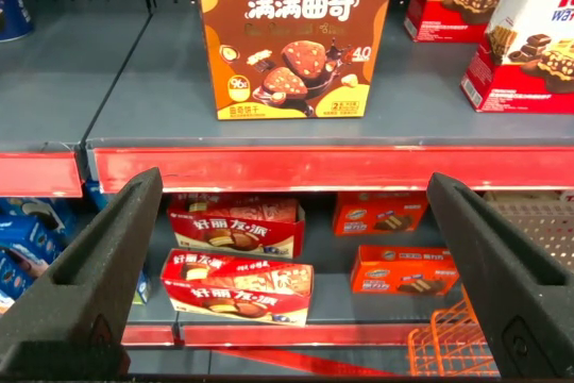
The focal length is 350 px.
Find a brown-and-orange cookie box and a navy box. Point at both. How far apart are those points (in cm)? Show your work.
Brown-and-orange cookie box: at (221, 285), depth ≈ 50.2 cm
Navy box: at (15, 234), depth ≈ 53.2 cm
Difference in the image plane ≈ 33.2 cm
Depth difference = 53.2 - 50.2 = 3.0 cm
Total distance = √(difference in the image plane² + depth difference²) = √(33.2² + 3.0²) = 33.3 cm
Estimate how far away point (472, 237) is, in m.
0.094
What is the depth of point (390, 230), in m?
0.688
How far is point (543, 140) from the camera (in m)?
0.291
